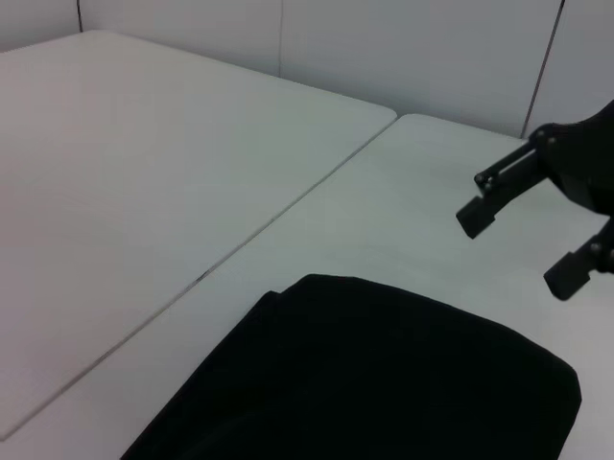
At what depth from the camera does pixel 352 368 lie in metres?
0.388

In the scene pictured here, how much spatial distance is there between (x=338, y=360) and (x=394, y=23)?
20.64 inches

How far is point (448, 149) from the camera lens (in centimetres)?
70.6

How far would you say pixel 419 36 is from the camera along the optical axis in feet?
2.484

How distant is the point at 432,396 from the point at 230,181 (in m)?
0.318

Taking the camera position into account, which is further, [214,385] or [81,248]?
[81,248]

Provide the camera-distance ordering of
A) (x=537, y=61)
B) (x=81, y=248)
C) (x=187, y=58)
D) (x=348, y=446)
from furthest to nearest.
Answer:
(x=187, y=58) → (x=537, y=61) → (x=81, y=248) → (x=348, y=446)

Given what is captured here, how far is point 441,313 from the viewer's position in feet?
1.419

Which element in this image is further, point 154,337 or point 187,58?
point 187,58

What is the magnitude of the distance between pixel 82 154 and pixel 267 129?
21.5 centimetres

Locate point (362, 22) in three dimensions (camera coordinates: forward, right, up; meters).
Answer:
(0.783, 0.082, 0.281)

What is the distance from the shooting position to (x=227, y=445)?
338 millimetres

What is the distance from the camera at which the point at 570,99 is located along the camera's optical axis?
27.87 inches

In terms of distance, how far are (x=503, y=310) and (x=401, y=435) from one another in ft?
0.550

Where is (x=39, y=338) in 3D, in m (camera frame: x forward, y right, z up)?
(0.401, -0.177, -0.072)

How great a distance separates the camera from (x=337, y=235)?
0.537 metres

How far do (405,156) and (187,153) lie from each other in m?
0.250

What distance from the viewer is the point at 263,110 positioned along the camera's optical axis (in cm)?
75.9

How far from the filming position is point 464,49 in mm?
738

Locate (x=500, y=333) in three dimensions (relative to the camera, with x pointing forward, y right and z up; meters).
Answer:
(0.419, 0.142, -0.072)

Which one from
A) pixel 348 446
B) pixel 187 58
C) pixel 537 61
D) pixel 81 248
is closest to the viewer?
pixel 348 446

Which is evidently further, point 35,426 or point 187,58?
point 187,58

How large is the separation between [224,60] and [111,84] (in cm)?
19.7
